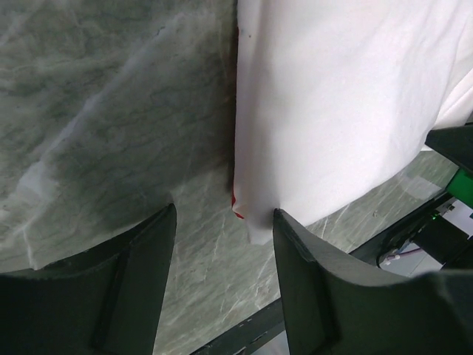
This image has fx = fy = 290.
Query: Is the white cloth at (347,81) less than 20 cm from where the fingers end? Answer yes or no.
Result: Yes.
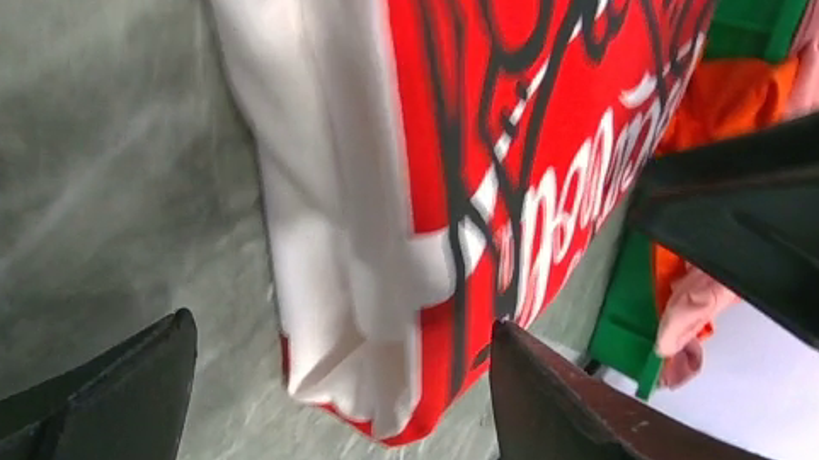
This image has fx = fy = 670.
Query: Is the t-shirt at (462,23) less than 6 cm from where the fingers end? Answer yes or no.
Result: No.
